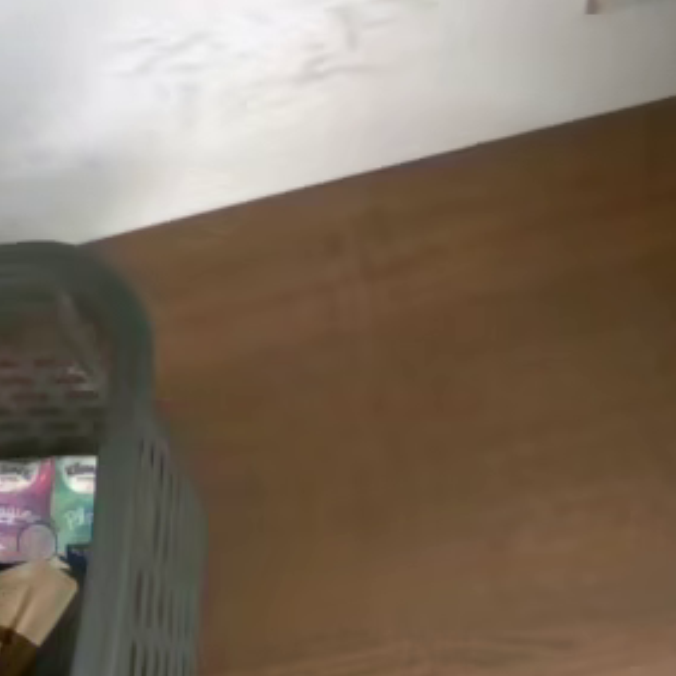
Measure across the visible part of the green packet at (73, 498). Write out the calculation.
Actual size ≈ 5.7 cm
Edges: (73, 456), (73, 545)
Size in pixels = 545 - 456 = 89 px
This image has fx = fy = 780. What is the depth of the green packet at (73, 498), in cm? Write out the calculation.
Distance from the camera = focal length × actual size / size in pixels = 780 × 5.7 / 89 = 50.0 cm
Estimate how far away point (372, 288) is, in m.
0.665
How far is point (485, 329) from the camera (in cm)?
63.2
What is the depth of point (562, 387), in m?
0.600
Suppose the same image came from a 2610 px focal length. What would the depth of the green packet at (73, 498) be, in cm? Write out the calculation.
Distance from the camera = focal length × actual size / size in pixels = 2610 × 5.7 / 89 = 167.2 cm
